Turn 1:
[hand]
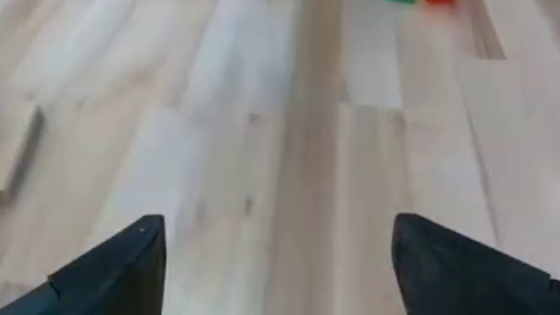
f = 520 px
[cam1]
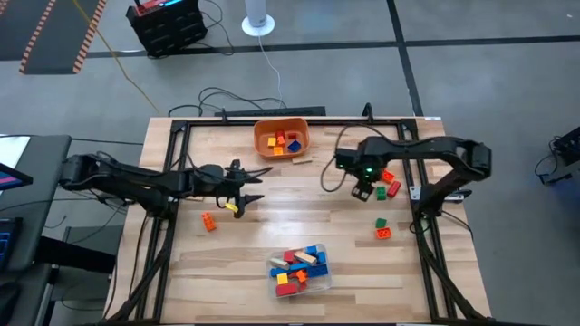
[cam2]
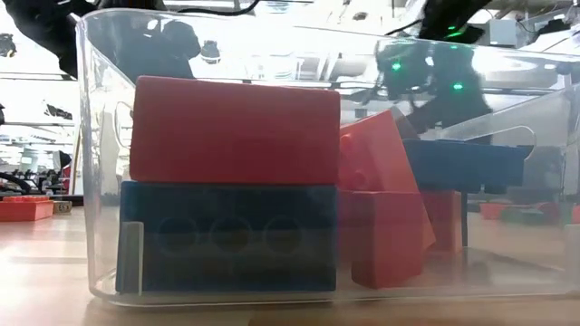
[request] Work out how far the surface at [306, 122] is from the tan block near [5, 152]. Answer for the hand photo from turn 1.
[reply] 18.9 centimetres
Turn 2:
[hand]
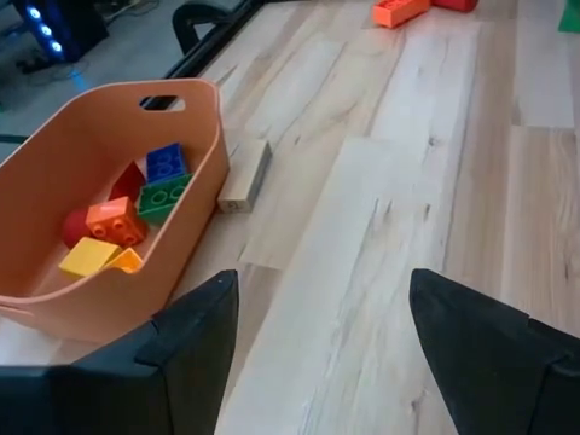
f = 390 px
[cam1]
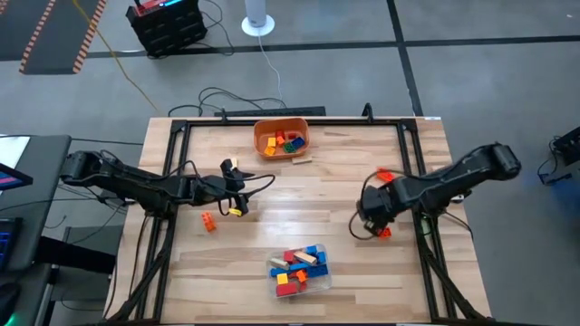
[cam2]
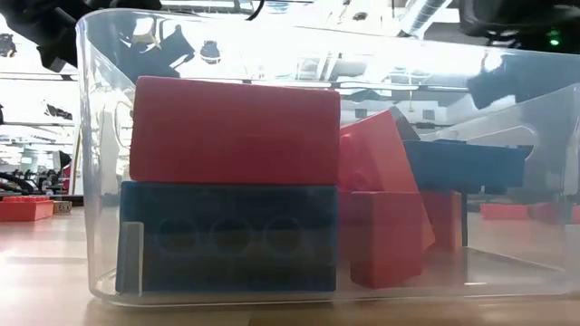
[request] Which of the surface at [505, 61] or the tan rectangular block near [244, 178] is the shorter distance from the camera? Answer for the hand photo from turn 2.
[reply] the tan rectangular block near [244, 178]
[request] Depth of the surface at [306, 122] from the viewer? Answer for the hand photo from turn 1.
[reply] 35.2 centimetres
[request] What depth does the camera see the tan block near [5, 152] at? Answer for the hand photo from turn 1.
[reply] 28.6 centimetres
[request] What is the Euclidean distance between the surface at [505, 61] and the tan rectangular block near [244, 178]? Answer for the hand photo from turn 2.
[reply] 28.2 centimetres
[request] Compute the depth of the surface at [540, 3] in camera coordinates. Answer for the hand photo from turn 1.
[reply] 50.2 centimetres
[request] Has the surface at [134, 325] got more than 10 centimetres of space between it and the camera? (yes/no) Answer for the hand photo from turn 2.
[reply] yes
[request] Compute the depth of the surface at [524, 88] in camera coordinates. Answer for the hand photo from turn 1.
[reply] 40.2 centimetres
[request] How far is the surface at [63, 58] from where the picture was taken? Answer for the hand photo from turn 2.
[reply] 295.9 centimetres
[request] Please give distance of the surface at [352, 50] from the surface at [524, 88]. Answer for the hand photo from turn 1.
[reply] 12.9 centimetres
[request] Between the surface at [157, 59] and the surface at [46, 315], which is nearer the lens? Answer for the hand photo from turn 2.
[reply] the surface at [46, 315]
